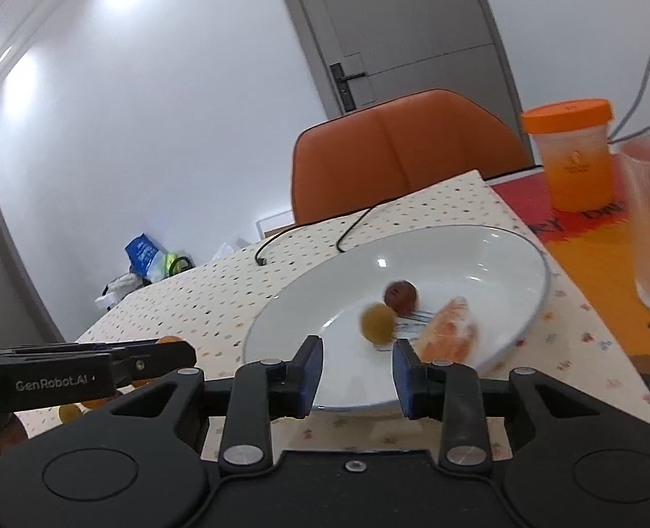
(1) Could you work out the distance between the point at (319, 307) and the point at (363, 134)?
Options: 33.5 inches | 20.7 inches
Solution: 20.7 inches
(2) The point at (363, 134) closer than the point at (250, 46)?
Options: No | Yes
Solution: Yes
(3) Next: depth of the point at (209, 121) minus depth of the point at (518, 285).
Options: 62.2 inches | 36.5 inches
Solution: 62.2 inches
(4) Compute the depth of the point at (290, 280) in camera coordinates.
Options: 34.5 inches | 17.7 inches
Solution: 17.7 inches
